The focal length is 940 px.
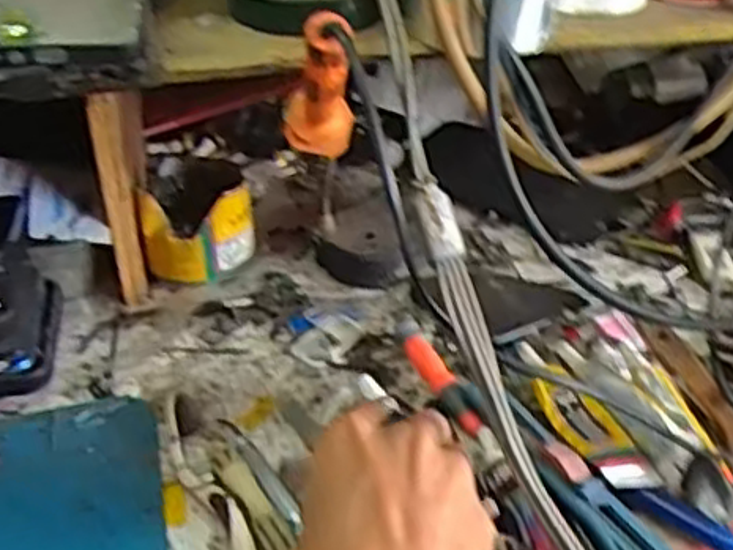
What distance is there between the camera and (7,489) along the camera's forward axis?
0.451m

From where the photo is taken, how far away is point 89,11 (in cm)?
48.1

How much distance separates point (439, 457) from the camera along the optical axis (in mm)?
344

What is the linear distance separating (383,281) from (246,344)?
0.092 m

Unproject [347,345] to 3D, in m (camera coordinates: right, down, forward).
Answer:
(-0.010, 0.039, 0.523)

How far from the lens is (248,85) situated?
2.255ft

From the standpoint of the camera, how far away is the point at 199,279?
569mm

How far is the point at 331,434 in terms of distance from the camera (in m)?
0.352

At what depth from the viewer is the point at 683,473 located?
411mm

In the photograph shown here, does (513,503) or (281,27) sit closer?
(513,503)

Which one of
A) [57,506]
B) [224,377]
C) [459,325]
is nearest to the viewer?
[459,325]

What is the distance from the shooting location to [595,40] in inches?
20.72

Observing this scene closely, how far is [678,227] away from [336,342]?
24.4cm

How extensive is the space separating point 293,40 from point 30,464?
253 millimetres

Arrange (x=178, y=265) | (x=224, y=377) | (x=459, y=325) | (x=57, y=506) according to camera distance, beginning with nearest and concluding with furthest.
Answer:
(x=459, y=325) < (x=57, y=506) < (x=224, y=377) < (x=178, y=265)

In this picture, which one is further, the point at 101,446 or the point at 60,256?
the point at 60,256

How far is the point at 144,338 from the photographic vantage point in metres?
0.538

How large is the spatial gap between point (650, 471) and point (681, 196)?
10.79 inches

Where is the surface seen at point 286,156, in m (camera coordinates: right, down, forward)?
(-0.059, -0.088, 0.694)

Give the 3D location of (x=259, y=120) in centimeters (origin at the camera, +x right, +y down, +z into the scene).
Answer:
(-7.8, -11.4, 68.8)

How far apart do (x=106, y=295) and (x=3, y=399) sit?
0.320 ft

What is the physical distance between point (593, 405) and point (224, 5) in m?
0.313

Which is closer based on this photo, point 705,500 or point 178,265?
point 705,500
